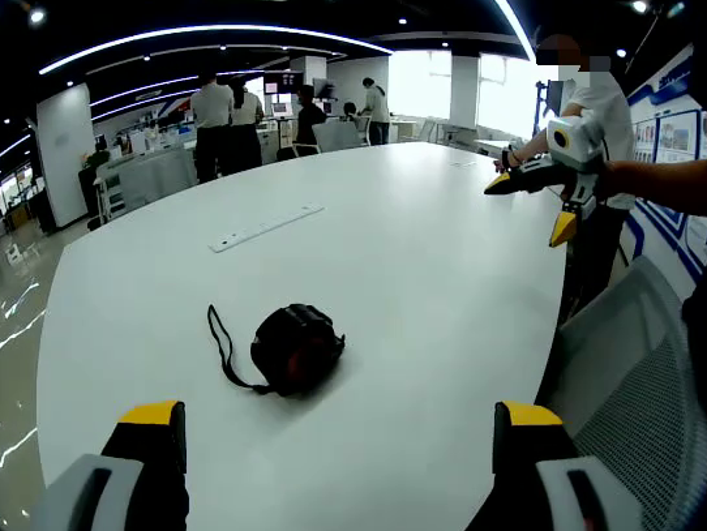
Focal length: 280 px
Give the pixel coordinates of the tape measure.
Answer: (296, 348)
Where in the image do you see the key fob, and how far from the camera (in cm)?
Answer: Not visible
